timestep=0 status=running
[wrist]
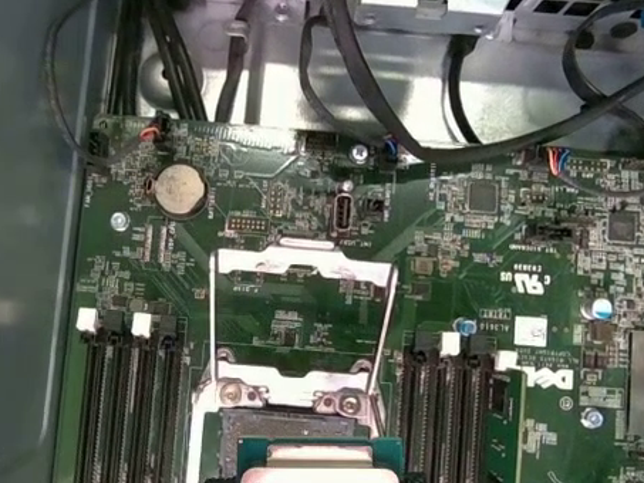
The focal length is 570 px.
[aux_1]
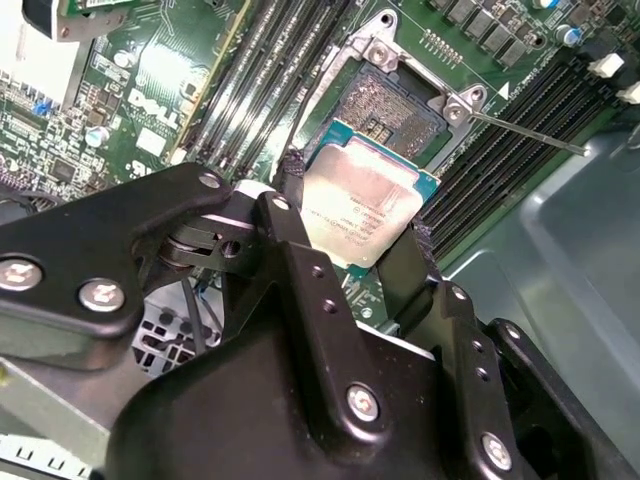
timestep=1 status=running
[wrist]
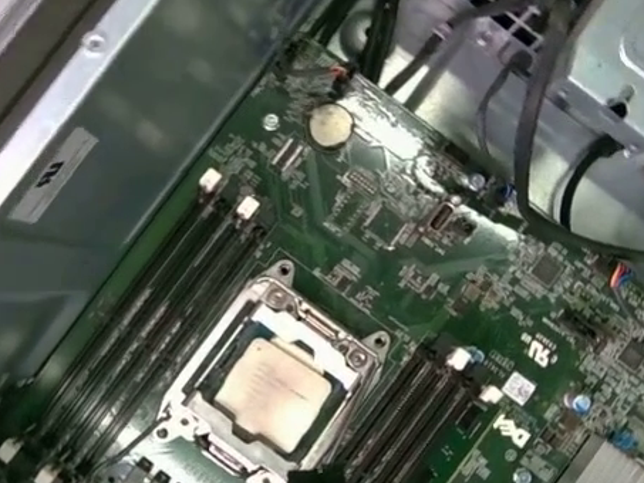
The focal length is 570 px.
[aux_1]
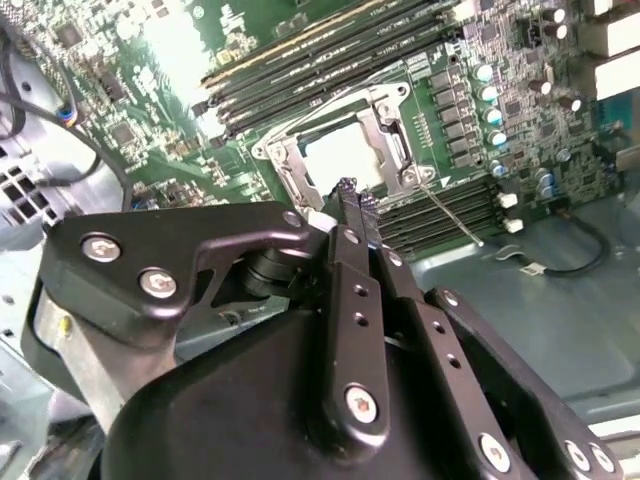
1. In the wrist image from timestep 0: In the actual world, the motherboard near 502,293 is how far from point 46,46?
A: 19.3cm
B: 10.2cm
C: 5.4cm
A
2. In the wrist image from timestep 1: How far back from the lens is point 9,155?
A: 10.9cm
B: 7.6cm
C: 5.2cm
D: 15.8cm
A
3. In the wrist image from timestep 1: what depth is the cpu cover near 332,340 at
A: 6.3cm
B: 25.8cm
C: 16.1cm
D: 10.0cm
B
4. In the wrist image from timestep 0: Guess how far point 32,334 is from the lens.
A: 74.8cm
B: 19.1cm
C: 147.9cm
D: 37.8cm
B
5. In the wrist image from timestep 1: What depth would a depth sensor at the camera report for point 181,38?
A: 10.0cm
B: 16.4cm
B
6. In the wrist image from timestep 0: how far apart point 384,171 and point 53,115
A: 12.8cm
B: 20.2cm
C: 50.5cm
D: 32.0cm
A
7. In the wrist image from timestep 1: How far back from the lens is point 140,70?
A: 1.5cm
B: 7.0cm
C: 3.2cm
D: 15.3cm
D
